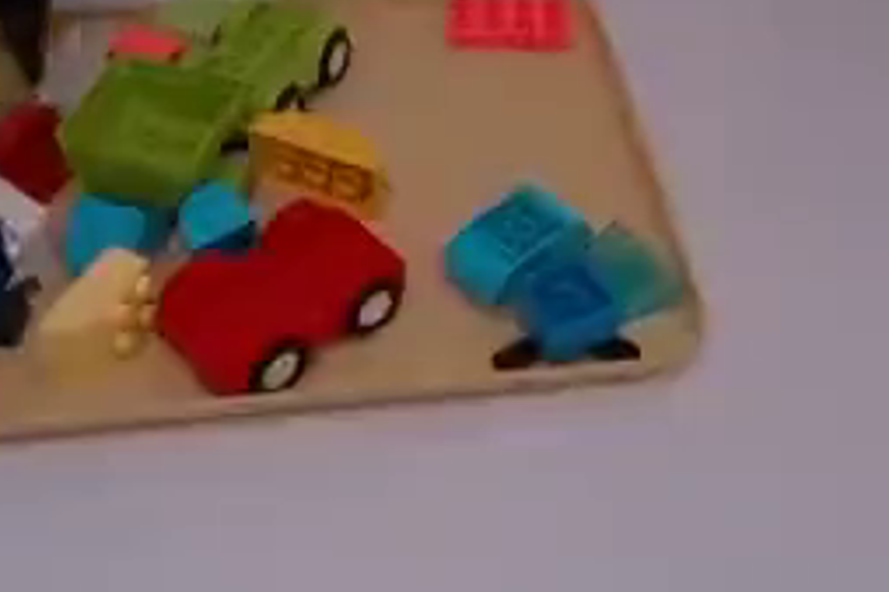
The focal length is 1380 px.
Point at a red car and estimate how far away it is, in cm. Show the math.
Pixel: (246, 317)
Endpoints: (187, 358), (374, 235)
Span in pixels = √((374 − 187)² + (358 − 235)²) = 224 px
Actual span ≈ 9.0 cm
Distance = focal length × actual span ÷ span in pixels = 1380 × 9.0 ÷ 224 = 55.4 cm
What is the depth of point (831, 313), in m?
0.591
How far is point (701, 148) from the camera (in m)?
0.671
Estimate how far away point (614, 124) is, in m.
0.677
